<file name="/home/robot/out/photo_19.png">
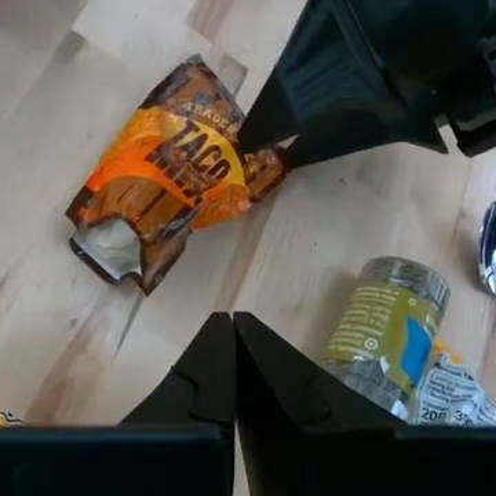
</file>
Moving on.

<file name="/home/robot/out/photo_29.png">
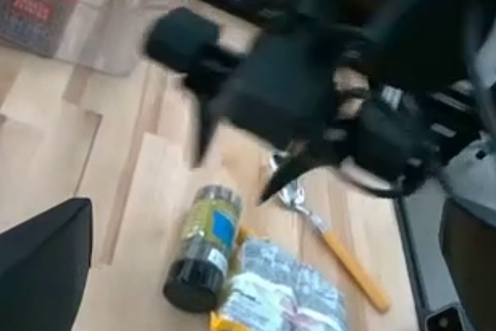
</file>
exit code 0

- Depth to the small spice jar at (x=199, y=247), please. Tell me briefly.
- The small spice jar at (x=199, y=247) lies at roughly 416mm from the camera.
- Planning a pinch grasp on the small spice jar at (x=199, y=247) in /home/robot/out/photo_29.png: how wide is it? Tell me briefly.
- The true width of the small spice jar at (x=199, y=247) in /home/robot/out/photo_29.png is 48mm.
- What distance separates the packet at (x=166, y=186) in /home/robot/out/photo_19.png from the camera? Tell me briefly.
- The z-distance from the camera to the packet at (x=166, y=186) in /home/robot/out/photo_19.png is 186mm.
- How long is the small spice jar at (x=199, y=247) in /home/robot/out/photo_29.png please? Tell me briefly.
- The longest visible dimension of the small spice jar at (x=199, y=247) in /home/robot/out/photo_29.png is 111mm.
